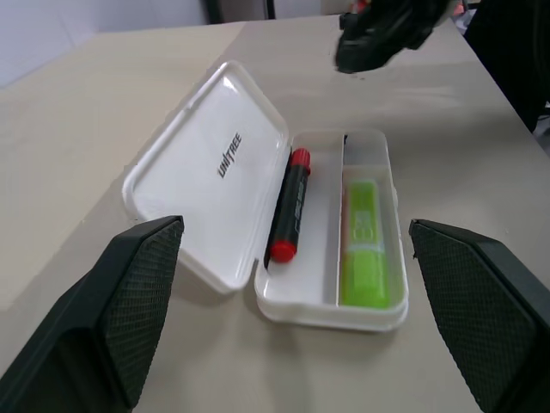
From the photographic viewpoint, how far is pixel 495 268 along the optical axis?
6.8 centimetres

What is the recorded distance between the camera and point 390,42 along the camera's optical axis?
23.8 centimetres

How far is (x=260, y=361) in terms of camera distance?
177mm

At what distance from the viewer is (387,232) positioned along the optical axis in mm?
233

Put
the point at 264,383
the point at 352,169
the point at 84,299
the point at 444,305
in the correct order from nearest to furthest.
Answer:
1. the point at 84,299
2. the point at 444,305
3. the point at 264,383
4. the point at 352,169

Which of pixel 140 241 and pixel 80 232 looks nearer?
pixel 140 241

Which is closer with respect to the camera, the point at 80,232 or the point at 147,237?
the point at 147,237

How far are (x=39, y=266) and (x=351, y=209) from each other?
0.24m

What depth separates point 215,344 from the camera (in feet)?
0.61

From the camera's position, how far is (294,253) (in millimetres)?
218

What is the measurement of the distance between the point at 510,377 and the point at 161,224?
8.4 cm

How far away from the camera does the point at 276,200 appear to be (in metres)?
0.25

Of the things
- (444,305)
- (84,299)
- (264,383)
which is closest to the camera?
(84,299)

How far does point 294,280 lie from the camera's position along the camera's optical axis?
8.47 inches

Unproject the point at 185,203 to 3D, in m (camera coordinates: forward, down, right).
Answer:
(0.186, -0.002, -0.049)

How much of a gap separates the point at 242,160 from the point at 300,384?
0.498 feet

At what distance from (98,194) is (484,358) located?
0.32 m

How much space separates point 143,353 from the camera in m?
0.07

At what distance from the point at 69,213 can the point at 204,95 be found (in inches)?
6.63

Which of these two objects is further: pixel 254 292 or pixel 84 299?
pixel 254 292

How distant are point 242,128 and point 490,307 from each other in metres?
0.23

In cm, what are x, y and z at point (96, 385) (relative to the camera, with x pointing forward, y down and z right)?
(6.1, 3.2, -3.2)

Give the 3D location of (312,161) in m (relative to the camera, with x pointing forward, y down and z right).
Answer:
(0.310, -0.042, 0.034)
